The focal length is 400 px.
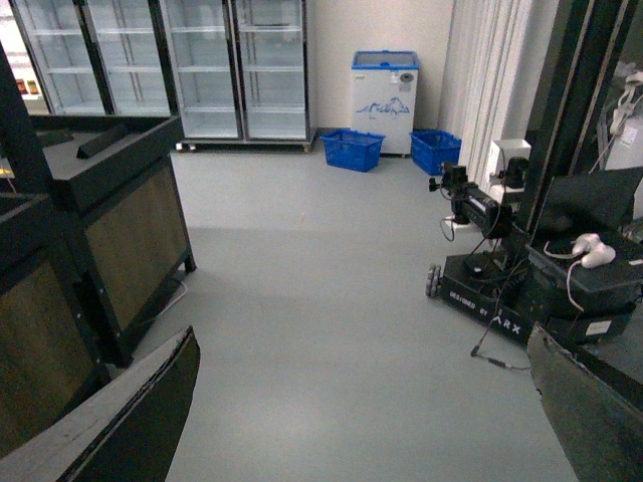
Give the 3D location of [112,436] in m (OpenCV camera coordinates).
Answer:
(-0.036, 0.032, 0.067)

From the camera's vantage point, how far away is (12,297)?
2.906ft

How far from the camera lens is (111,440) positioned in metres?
0.07

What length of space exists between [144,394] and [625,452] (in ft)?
0.29

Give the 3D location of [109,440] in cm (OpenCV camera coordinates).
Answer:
(-3.6, 3.3, 6.7)

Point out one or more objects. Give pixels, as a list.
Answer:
- white chest freezer (384,89)

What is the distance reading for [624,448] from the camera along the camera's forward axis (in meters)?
0.07

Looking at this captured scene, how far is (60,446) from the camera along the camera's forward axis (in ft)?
0.21

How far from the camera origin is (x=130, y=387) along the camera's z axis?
7.7cm

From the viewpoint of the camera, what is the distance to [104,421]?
68 mm

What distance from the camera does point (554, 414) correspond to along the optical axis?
0.293 feet

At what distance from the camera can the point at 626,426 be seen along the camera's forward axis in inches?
2.81
